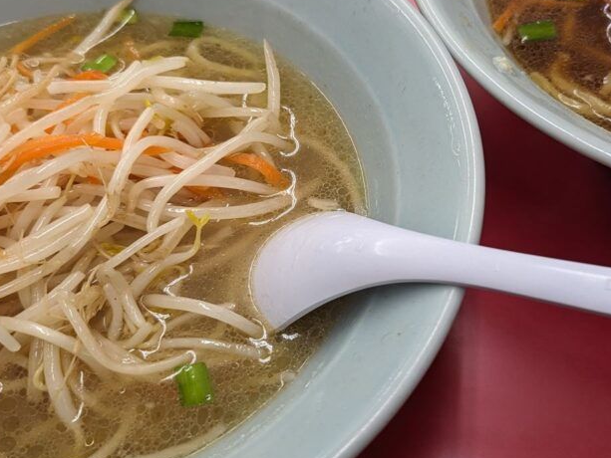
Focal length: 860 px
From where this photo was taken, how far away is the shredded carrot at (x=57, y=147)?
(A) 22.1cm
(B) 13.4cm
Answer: (A)
